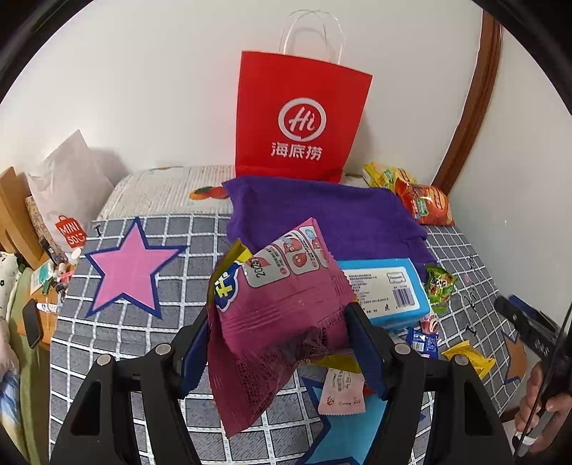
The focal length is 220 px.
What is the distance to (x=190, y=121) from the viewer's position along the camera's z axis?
0.391 metres

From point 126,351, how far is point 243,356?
0.214 metres

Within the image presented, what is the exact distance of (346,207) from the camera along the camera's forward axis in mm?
428

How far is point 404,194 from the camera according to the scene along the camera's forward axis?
1.446 feet

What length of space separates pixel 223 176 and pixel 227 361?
0.438 metres

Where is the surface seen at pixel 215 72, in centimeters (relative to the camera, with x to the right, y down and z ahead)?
(-13.5, -35.4, 32.2)

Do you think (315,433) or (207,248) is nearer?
(315,433)

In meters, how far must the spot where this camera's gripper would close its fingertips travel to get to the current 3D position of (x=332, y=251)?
0.229

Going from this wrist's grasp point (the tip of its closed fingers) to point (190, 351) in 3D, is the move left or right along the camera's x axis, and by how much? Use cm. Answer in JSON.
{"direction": "left", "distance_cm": 3.4}

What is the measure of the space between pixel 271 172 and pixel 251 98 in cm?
15.4

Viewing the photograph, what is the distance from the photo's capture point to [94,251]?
0.267m

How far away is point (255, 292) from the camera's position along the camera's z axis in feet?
0.290

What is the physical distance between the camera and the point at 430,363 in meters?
0.062

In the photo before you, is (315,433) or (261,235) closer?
(315,433)

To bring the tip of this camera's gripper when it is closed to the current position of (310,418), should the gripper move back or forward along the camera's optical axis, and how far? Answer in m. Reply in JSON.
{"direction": "forward", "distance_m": 0.049}

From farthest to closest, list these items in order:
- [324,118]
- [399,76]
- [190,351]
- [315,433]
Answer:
[399,76], [324,118], [315,433], [190,351]

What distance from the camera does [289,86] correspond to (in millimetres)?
282

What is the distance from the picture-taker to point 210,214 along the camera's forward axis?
0.359 meters

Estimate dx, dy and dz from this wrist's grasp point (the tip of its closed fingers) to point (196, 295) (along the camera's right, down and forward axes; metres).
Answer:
(-0.109, 0.025, 0.132)

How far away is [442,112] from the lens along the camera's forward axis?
436 mm

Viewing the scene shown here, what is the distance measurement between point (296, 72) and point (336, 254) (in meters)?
0.302

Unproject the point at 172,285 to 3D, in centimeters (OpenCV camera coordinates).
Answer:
(-14.6, 4.9, 26.4)

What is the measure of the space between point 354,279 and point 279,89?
30.6 centimetres

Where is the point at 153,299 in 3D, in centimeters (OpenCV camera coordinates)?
(-16.8, 6.6, 24.6)

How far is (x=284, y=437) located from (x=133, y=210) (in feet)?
1.412

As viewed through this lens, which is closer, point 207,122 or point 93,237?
point 93,237

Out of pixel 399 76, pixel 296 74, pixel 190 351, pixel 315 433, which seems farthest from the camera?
pixel 399 76
